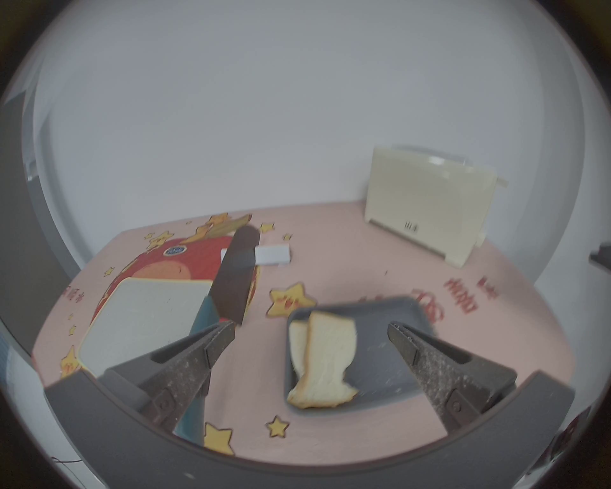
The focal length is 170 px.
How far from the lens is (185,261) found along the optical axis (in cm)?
33.8

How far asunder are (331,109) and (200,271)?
1.596 feet

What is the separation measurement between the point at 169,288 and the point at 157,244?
234 mm

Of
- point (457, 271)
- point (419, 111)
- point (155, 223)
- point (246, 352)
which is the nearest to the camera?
point (246, 352)

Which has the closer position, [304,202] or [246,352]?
[246,352]

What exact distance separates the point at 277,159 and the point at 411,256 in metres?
0.382

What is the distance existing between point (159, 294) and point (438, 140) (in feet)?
2.623

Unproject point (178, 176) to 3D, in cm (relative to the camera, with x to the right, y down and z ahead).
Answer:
(-36.7, -19.4, 38.2)

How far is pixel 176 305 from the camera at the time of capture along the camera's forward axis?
22.9 centimetres

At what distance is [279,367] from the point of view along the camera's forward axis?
17.9 cm

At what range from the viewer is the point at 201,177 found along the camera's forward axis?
1.286ft

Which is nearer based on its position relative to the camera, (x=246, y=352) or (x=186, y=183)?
(x=246, y=352)

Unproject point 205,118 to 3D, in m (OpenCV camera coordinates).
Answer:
(-0.261, -0.326, 0.322)

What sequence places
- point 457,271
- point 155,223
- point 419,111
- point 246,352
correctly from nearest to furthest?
1. point 246,352
2. point 457,271
3. point 419,111
4. point 155,223

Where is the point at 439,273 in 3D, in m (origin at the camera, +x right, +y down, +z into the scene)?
(0.246, 0.054, 0.251)

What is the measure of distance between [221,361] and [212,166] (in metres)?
0.439

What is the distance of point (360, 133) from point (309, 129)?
12.9 cm

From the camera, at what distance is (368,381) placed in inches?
6.51

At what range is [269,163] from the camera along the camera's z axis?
0.391 meters

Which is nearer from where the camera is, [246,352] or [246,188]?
[246,352]

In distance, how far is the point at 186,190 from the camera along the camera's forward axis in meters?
0.402

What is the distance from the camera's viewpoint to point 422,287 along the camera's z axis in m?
0.249

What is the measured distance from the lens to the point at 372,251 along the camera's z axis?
1.072 feet
